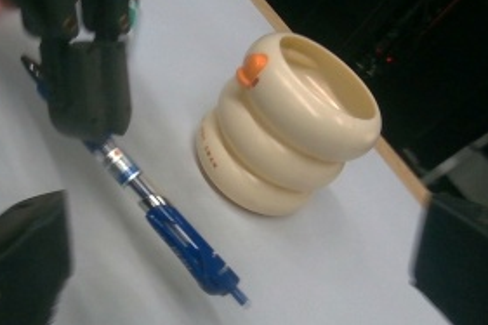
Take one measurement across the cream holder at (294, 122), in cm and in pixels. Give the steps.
Real size ≈ 12.8 cm
Edges: (218, 189), (342, 65)
Size in pixels = √((342 − 218)² + (189 − 65)²) = 175 px
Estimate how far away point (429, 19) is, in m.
1.805
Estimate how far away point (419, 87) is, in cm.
175.2
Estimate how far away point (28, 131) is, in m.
0.228
